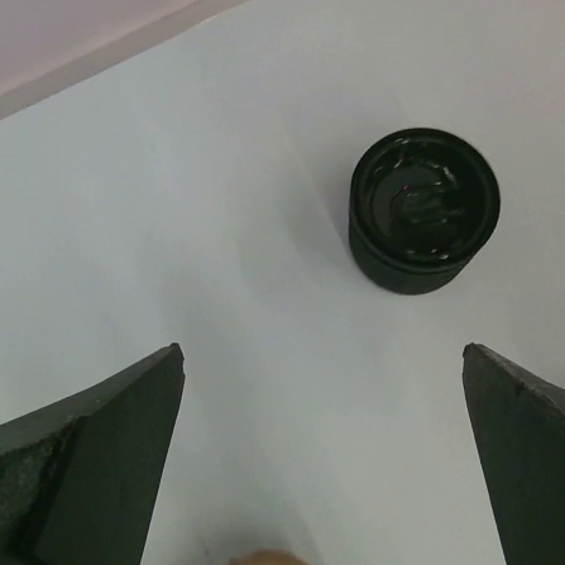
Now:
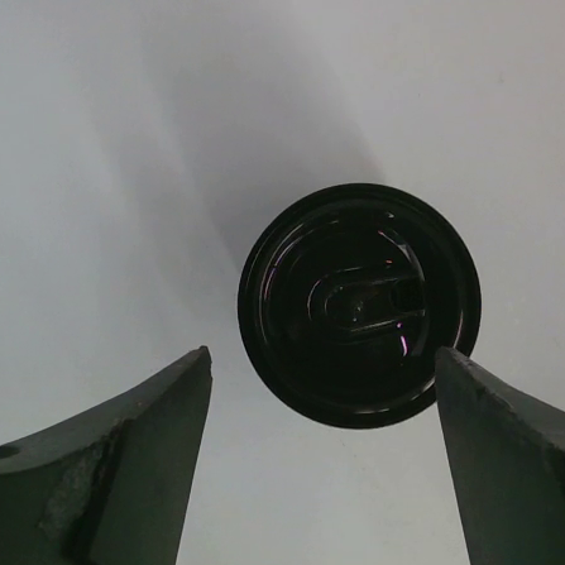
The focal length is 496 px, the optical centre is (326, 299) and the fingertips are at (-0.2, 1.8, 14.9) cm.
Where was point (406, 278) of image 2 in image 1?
[450, 190]
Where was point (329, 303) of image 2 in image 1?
[403, 202]
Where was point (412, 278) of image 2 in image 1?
[454, 190]
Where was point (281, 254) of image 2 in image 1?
[374, 171]
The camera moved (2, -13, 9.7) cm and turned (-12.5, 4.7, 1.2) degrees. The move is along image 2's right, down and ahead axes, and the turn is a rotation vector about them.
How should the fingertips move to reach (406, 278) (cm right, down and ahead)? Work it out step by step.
In image 1: (450, 190)
Lens distortion: small
With the camera's turn undone = (450, 190) rotated by (12.5, -4.7, -1.2) degrees = (412, 70)
Parallax in y = 70 - 278 = -208 px
Pixels from centre = 70 - 299 = -229 px
Depth = (focal length · move down - pixels from centre · move ahead) / parallax = (496 · (-13) - (-229) · 9.7) / (-208) = (-6448 - (-2221.3)) / (-208) = -4226.7 / (-208) = 20.3 cm
Right of the camera = (x - centre x) · depth / focal length = (406 - 326) · 20.3 / 496 = 3.3 cm
Down from the camera = (y - centre y) · depth / focal length = (278 - 299) · 20.3 / 496 = -0.9 cm
Offset = (right, down, depth) - fingertips = (3.3, -0.9, 20.3) - (-0.2, 1.8, 14.9) = (3.5, -2.7, 5.4) cm
Is that point where the fingertips would close? no
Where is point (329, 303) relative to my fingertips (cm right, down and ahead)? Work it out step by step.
In image 1: (403, 202)
Lens distortion: small
With the camera's turn undone = (403, 202) rotated by (12.5, -4.7, -1.2) degrees = (362, 83)
Parallax in y = 83 - 303 = -220 px
Pixels from centre = 83 - 299 = -216 px
Depth = (focal length · move down - pixels from centre · move ahead) / parallax = (496 · (-13) - (-216) · 9.7) / (-220) = (-6448 - (-2095.2)) / (-220) = -4352.8 / (-220) = 19.8 cm
Right of the camera = (x - centre x) · depth / focal length = (329 - 326) · 19.8 / 496 = 0.1 cm
Down from the camera = (y - centre y) · depth / focal length = (303 - 299) · 19.8 / 496 = 0.2 cm
Offset = (right, down, depth) - fingertips = (0.1, 0.2, 19.8) - (-0.2, 1.8, 14.9) = (0.3, -1.6, 4.9) cm
Is that point where the fingertips would close? no
